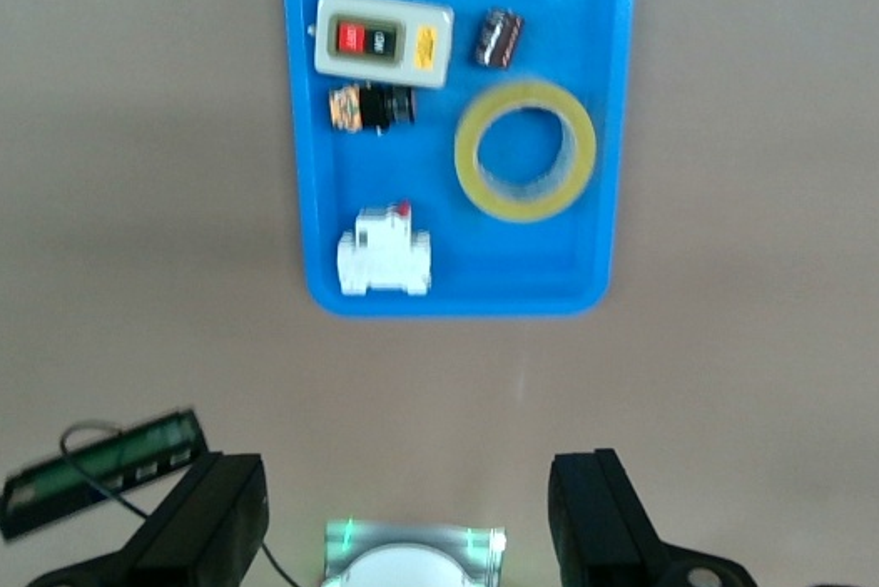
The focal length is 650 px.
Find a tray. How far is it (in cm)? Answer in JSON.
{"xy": [462, 276], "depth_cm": 58.7}
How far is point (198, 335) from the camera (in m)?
0.611
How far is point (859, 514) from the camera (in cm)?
69.6
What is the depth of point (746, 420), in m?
0.653
